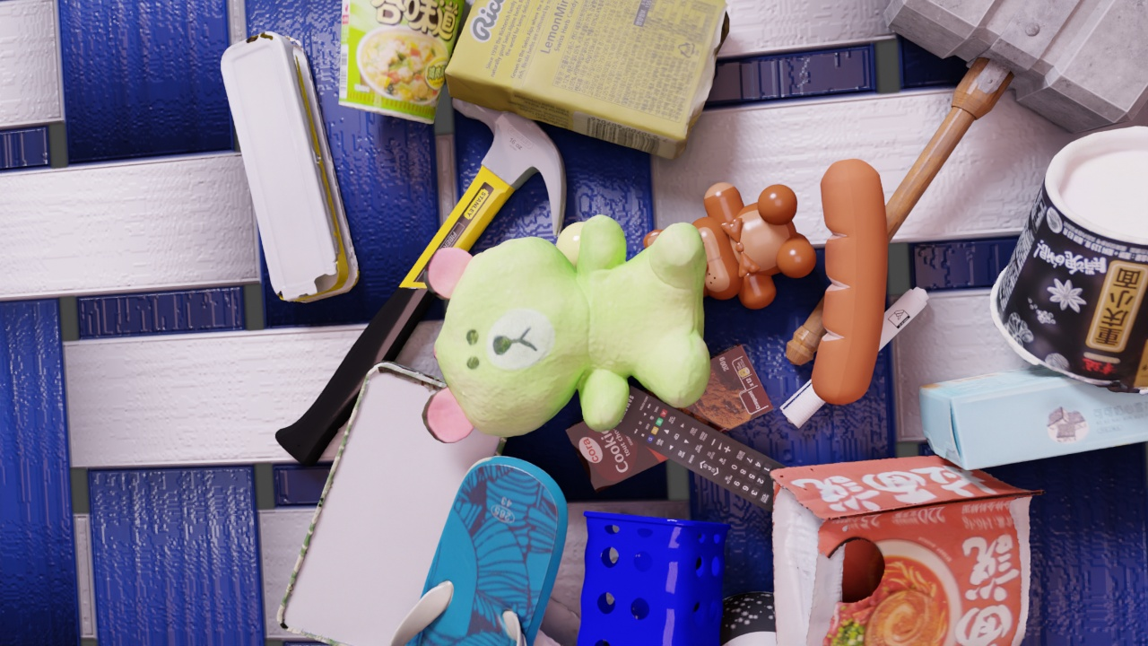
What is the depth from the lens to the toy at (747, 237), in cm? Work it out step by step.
Opposite edges: (765, 188), (764, 307)
Actual size across the view ≈ 8.5 cm
Size in pixels = √((765 − 764)² + (307 − 188)²) = 119 px
Focal length ≈ 820 px
Distance from the camera = focal length × actual size ÷ size in pixels = 820 × 8.5 ÷ 119 = 58.6 cm
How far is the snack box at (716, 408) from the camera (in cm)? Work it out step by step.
Opposite edges: (583, 460), (758, 375)
Actual size across the view ≈ 14.3 cm
Size in pixels = √((758 − 583)² + (460 − 375)²) = 195 px
Distance from the camera = focal length × actual size ÷ size in pixels = 820 × 14.3 ÷ 195 = 60.1 cm
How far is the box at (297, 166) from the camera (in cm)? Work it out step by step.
Opposite edges: (258, 33), (322, 299)
Actual size across the view ≈ 21.5 cm
Size in pixels = √((322 − 258)² + (299 − 33)²) = 274 px
Distance from the camera = focal length × actual size ÷ size in pixels = 820 × 21.5 ÷ 274 = 64.3 cm
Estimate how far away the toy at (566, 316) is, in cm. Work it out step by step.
Opposite edges: (433, 346), (708, 348)
Actual size across the view ≈ 18.7 cm
Size in pixels = √((708 − 433)² + (348 − 346)²) = 275 px
Distance from the camera = focal length × actual size ÷ size in pixels = 820 × 18.7 ÷ 275 = 55.8 cm
